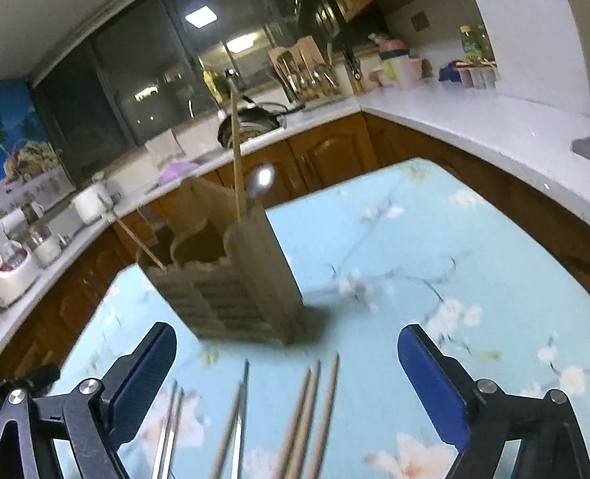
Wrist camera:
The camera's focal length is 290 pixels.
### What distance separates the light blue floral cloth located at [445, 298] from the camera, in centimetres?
Estimated at 25.7cm.

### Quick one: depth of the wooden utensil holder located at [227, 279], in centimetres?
It's 25.6cm away.

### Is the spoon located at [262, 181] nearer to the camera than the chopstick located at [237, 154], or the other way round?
The chopstick.

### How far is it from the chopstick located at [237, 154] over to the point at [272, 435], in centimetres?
It comes to 23.7cm.

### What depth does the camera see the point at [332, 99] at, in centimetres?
148.8cm or so.

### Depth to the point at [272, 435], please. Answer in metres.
About 0.206m from the camera.

